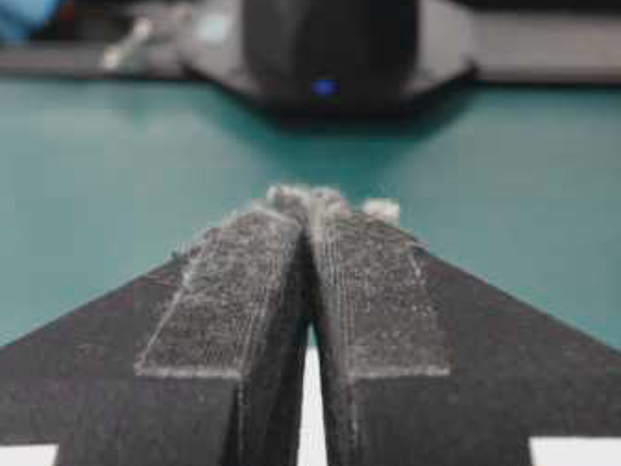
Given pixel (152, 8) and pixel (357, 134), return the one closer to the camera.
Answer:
Pixel (357, 134)
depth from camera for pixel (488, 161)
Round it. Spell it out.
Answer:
Seventy-six centimetres
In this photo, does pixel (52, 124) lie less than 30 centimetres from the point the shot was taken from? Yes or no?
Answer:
No
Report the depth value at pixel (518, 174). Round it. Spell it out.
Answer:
Seventy-five centimetres
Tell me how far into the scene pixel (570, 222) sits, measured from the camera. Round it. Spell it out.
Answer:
Seventy centimetres
